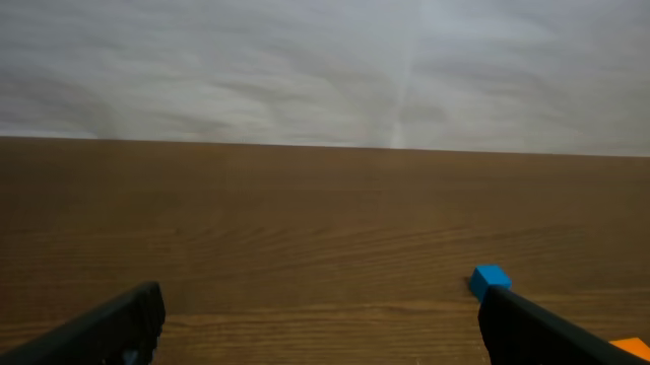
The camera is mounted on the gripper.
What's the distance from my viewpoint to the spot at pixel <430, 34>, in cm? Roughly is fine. About 57 cm.
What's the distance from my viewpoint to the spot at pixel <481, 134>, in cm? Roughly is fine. About 69 cm.
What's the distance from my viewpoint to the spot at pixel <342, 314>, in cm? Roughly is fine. About 31 cm.
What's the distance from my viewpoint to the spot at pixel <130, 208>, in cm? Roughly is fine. About 42 cm.
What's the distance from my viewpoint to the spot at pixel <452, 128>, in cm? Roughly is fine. About 67 cm.
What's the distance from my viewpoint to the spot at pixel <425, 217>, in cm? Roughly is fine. About 47 cm.
